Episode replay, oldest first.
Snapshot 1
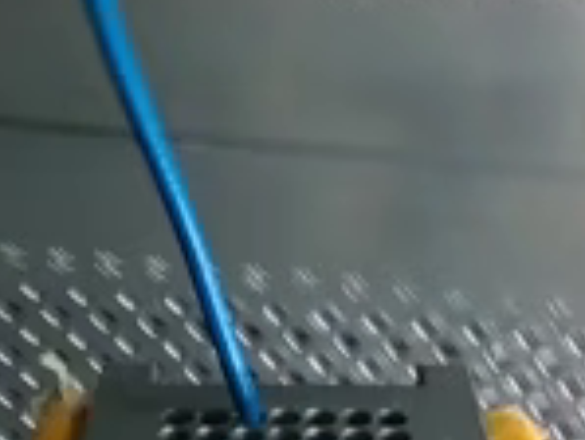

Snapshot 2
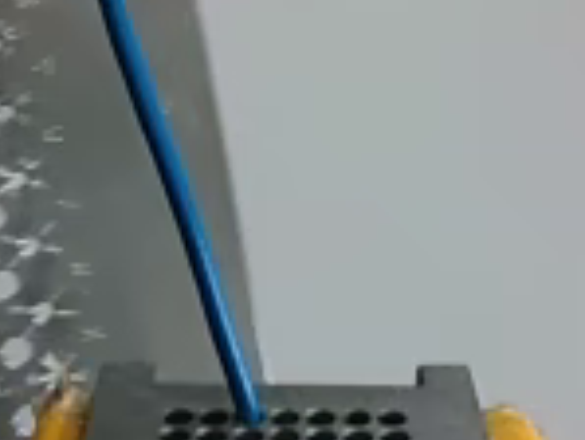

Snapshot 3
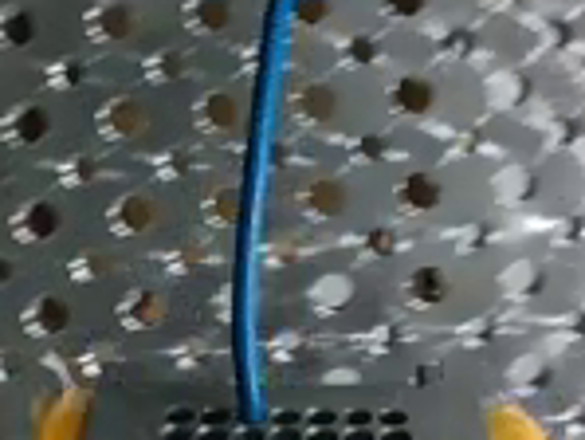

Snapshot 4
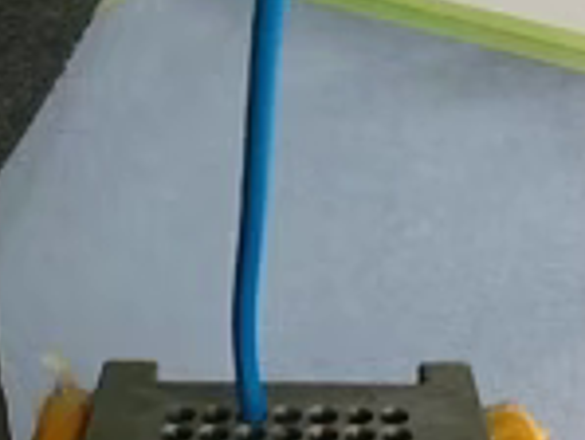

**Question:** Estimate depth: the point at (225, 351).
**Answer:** 0.834 m

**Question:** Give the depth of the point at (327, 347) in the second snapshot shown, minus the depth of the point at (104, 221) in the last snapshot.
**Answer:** -0.447 m

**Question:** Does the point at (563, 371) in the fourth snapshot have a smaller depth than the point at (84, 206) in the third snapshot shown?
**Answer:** nope

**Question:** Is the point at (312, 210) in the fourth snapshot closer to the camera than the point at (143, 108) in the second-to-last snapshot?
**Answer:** nope

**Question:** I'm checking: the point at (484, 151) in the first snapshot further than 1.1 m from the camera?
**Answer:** nope

